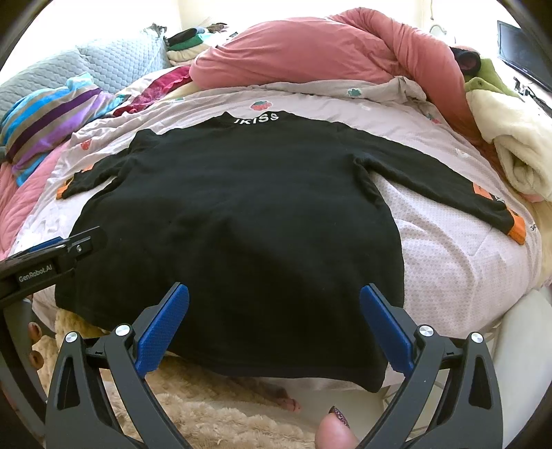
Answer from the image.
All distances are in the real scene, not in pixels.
How far is the point at (191, 374) away from the point at (154, 66)? 192.8 cm.
What's the camera depth reading for the point at (191, 374)? 18.9 cm.
Compare the point at (415, 279) with the point at (295, 187): which one is closer to the camera? The point at (415, 279).
The point at (433, 160) — depth? 28.0 cm.
I want to know how far the point at (256, 310) is from the camera. 15.9 cm.
What's the camera depth reading for the point at (222, 304)? 16.2 cm.
